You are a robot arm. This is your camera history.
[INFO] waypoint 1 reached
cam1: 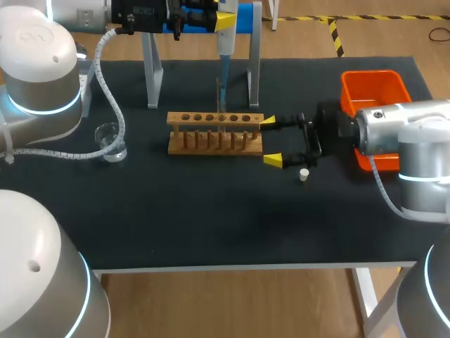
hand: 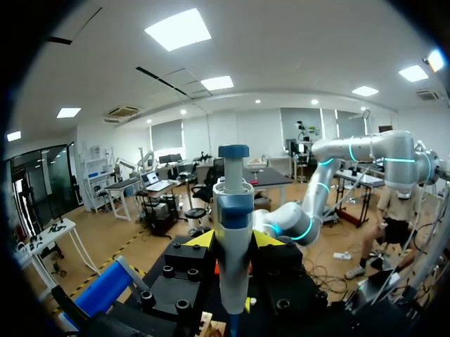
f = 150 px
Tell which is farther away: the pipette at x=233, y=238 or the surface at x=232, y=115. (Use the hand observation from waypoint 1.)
surface at x=232, y=115
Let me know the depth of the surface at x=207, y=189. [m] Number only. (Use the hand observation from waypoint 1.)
2.42
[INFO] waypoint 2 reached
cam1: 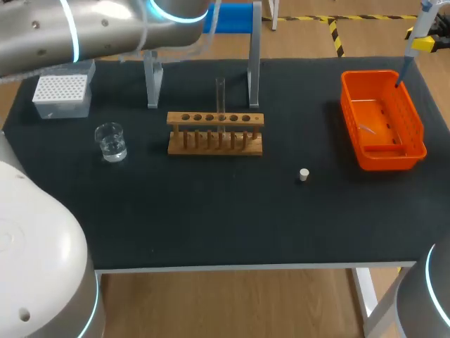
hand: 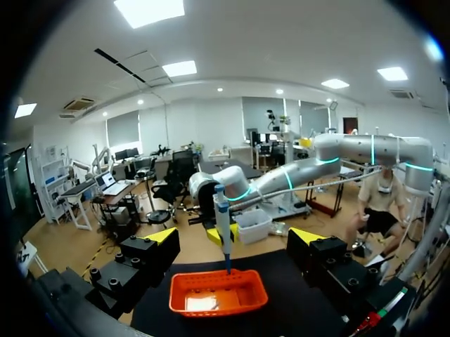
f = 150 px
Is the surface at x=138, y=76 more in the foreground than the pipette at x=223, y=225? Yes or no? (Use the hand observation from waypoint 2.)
No.
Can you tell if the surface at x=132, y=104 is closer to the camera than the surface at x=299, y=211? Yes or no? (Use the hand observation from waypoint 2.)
No.
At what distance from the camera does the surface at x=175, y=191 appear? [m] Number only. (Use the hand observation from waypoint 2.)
2.03
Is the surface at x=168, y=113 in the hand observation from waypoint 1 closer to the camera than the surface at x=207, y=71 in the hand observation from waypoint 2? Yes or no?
No.
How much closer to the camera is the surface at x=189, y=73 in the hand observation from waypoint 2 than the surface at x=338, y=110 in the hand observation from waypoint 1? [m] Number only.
1.95
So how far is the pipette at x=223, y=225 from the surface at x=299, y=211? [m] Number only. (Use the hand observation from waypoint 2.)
2.16
